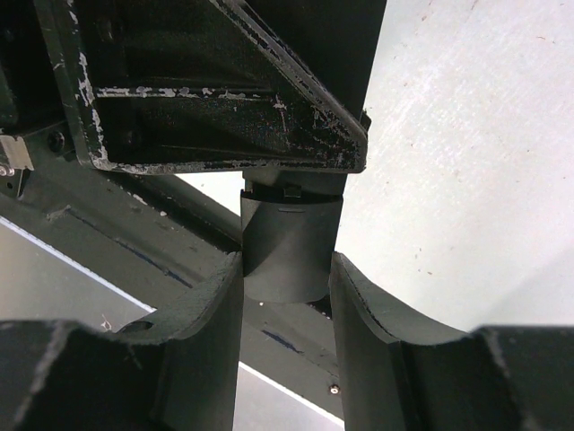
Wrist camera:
The real-world distance between the surface at [497, 72] and the surface at [506, 99] is approximately 1.9 cm.
The real-world distance between the surface at [271, 305] and the surface at [389, 224] is approximately 14.3 cm.
The real-world distance between the surface at [288, 216] and the surface at [172, 257] is approximately 24.7 cm.
The photo places the surface at [506, 99] at a depth of 23.4 cm.
The camera's distance to the surface at [497, 72] comes out to 22.8 cm.
